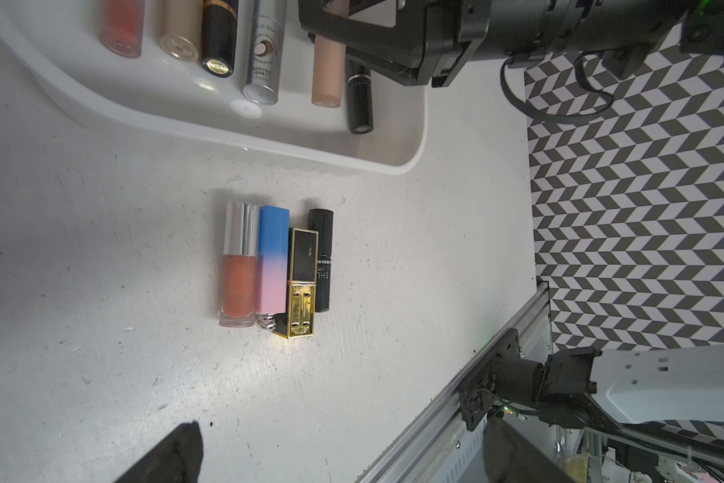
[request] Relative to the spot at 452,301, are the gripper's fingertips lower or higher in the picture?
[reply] lower
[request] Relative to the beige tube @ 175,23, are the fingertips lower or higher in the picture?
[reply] lower
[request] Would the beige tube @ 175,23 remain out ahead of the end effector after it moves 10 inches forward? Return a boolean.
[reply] false
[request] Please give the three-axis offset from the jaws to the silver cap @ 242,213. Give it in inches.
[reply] left 2.2 inches, up 1.0 inches, forward 5.0 inches
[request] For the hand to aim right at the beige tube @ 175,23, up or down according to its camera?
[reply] up
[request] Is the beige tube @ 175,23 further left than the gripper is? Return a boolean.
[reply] true
